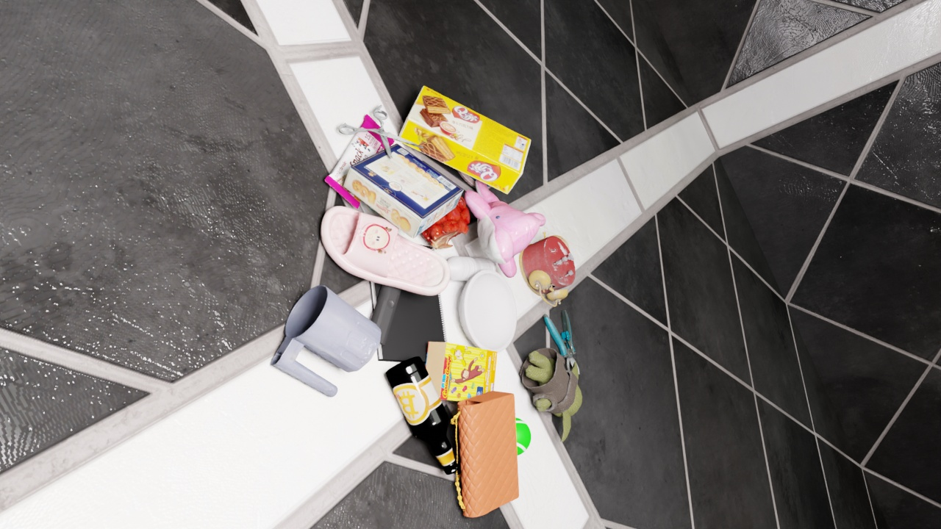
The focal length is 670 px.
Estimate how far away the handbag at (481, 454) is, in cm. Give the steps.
Edge pixels: (481, 394), (488, 513)
Real span across the view ≈ 19.0 cm
Apparent span = sqrt((488 - 481)^2 + (513 - 394)^2) = 119 px
Distance from the camera = focal length * real span / apparent span = 670 * 19.0 / 119 = 107.0 cm
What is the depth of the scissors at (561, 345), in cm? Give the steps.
Edge pixels: (561, 314), (579, 374)
Real span across the view ≈ 13.1 cm
Apparent span = sqrt((579 - 561)^2 + (374 - 314)^2) = 63 px
Distance from the camera = focal length * real span / apparent span = 670 * 13.1 / 63 = 139.3 cm
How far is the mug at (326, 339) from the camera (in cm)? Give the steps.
Edge pixels: (352, 306), (296, 379)
Real span across the view ≈ 12.5 cm
Apparent span = sqrt((352 - 296)^2 + (379 - 306)^2) = 92 px
Distance from the camera = focal length * real span / apparent span = 670 * 12.5 / 92 = 91.0 cm
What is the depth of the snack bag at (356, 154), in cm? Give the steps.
Edge pixels: (380, 121), (336, 192)
Real span across the view ≈ 14.0 cm
Apparent span = sqrt((380 - 336)^2 + (192 - 121)^2) = 84 px
Distance from the camera = focal length * real span / apparent span = 670 * 14.0 / 84 = 111.7 cm
